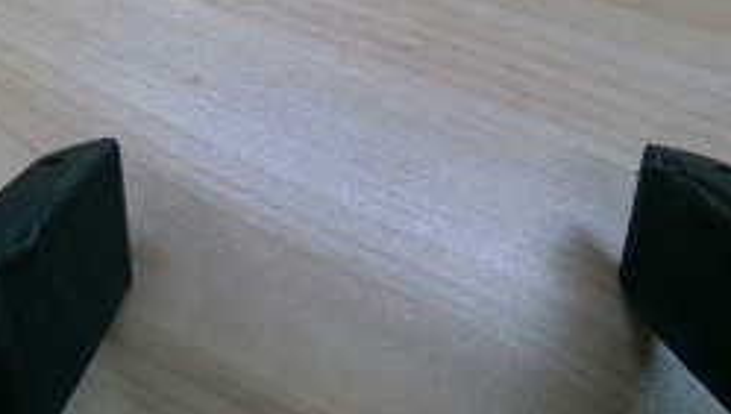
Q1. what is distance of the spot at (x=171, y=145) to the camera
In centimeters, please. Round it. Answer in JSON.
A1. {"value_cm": 11}

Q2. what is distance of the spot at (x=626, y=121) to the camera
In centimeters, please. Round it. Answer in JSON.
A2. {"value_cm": 12}

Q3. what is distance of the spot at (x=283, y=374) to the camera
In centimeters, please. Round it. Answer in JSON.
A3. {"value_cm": 10}

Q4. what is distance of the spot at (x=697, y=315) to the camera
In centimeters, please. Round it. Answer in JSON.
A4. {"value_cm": 8}

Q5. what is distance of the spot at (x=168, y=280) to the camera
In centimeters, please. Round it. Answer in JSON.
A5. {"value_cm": 10}

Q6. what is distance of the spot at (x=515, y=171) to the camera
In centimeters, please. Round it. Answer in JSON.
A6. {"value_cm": 11}

